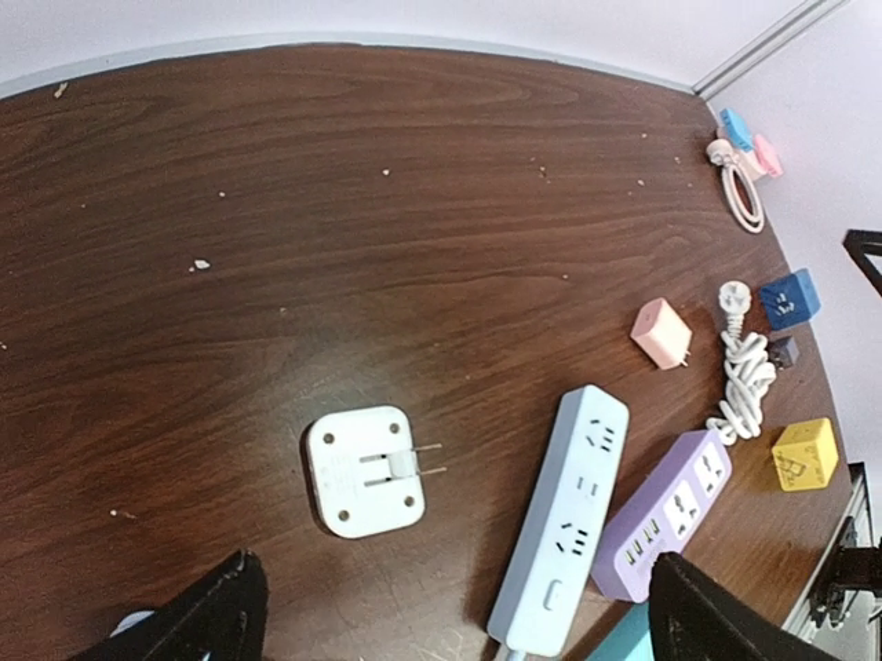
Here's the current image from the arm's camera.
<question>Would a small leftward shift of the gripper, as seen by the wrist camera, take it away from or toward the light blue power strip at pixel (629, 636)?</question>
<answer>Away from</answer>
<question>With y growing downward, would a filter keeping objects whose y is greater than the y of the purple power strip at pixel (656, 522) keep the light blue power strip at pixel (629, 636)?</question>
<answer>Yes</answer>
